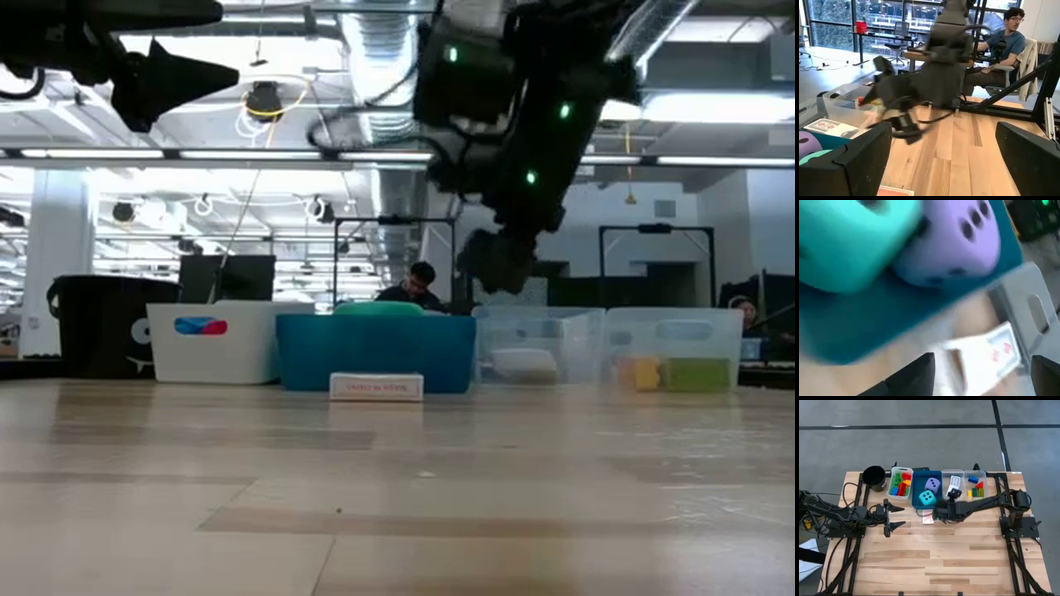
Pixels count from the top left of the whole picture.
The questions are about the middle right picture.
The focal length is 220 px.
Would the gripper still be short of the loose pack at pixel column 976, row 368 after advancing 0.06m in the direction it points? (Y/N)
Y
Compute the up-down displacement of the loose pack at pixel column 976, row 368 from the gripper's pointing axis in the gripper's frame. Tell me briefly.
The loose pack at pixel column 976, row 368 is 0.068m down.
